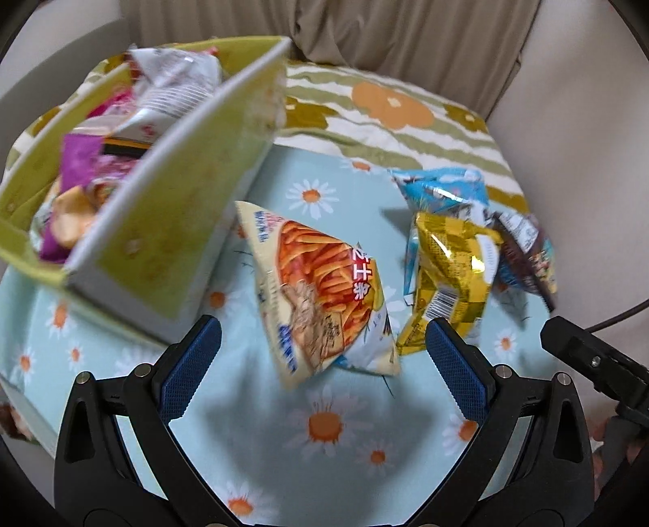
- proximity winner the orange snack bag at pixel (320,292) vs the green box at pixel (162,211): The green box
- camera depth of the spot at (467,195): 19.1 cm
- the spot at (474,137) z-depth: 72.7 cm
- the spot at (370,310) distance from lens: 14.6 cm
